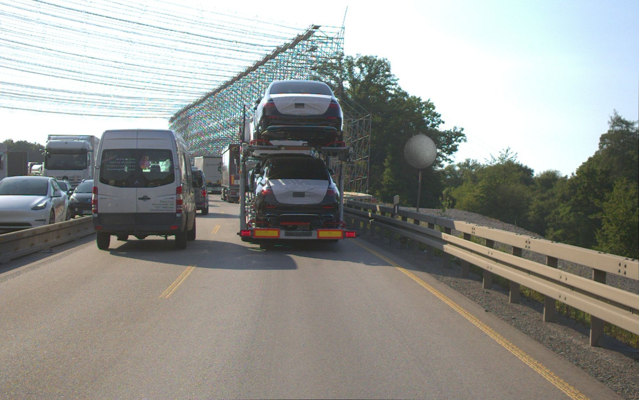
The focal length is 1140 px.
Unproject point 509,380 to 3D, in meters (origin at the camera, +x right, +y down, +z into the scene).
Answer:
(1.51, 1.45, 8.99)

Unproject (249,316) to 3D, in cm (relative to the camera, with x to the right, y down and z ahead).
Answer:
(-77, 135, 1292)

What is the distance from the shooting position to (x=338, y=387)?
27.7 ft

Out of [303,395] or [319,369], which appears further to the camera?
[319,369]

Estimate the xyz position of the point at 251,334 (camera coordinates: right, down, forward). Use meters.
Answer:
(-0.65, 1.37, 11.37)

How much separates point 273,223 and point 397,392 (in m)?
16.7

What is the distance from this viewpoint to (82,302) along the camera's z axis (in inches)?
560

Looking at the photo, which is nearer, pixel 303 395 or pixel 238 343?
pixel 303 395

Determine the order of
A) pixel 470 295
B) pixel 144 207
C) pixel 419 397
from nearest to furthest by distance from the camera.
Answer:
1. pixel 419 397
2. pixel 470 295
3. pixel 144 207

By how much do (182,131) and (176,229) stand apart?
6.79 ft

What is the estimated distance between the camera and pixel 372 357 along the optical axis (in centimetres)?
1002

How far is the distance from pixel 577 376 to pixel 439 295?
6404mm

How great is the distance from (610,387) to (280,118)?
51.7 ft

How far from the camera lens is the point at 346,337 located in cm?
1123

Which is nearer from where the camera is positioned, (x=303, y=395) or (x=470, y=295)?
(x=303, y=395)

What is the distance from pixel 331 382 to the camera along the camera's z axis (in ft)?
28.8

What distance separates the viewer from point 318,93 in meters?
24.3

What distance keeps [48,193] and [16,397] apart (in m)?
24.2

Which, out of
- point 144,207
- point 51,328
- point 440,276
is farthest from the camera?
point 144,207

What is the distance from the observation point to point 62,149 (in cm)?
6290

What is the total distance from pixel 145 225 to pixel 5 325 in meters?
11.9

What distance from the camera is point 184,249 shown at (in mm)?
24843

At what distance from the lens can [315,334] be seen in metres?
11.5
